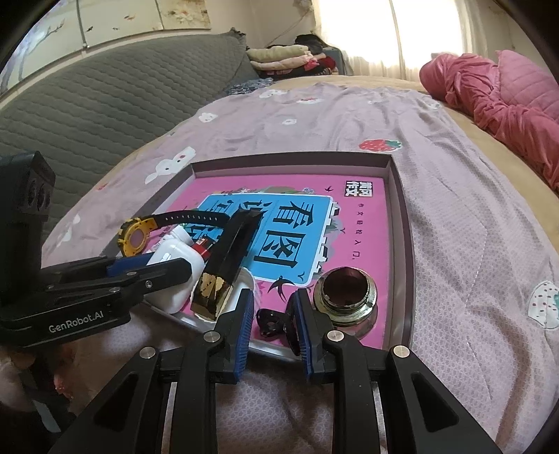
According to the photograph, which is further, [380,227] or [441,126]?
[441,126]

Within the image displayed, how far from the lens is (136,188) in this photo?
1.256 ft

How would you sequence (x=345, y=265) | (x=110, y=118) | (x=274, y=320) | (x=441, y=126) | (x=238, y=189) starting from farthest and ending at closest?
(x=110, y=118)
(x=441, y=126)
(x=238, y=189)
(x=345, y=265)
(x=274, y=320)

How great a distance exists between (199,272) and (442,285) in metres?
0.20

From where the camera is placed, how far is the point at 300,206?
222 millimetres

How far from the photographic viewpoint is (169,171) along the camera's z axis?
407 mm

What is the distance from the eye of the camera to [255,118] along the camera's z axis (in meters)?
0.53

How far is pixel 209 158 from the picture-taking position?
409 millimetres

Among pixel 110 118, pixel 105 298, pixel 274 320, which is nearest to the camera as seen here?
pixel 105 298

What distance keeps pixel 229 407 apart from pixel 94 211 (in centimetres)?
49.2

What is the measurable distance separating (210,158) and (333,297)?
15.50 inches

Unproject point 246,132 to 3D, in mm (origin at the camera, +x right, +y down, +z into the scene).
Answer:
(-68, -255, 465)

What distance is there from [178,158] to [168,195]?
0.698 ft

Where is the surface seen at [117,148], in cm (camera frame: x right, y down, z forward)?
(-62.1, -35.5, 62.1)

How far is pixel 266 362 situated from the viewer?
12.4 centimetres

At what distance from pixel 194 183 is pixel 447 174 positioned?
387 millimetres

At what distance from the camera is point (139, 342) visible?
0.15 metres

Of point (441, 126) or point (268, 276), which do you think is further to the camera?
point (441, 126)

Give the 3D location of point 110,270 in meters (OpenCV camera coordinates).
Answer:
(-0.139, 0.026, 0.141)

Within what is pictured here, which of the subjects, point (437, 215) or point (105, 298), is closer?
point (105, 298)

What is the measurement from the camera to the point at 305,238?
0.19 metres

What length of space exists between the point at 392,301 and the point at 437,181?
0.645 feet

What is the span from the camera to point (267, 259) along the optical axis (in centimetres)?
18.1
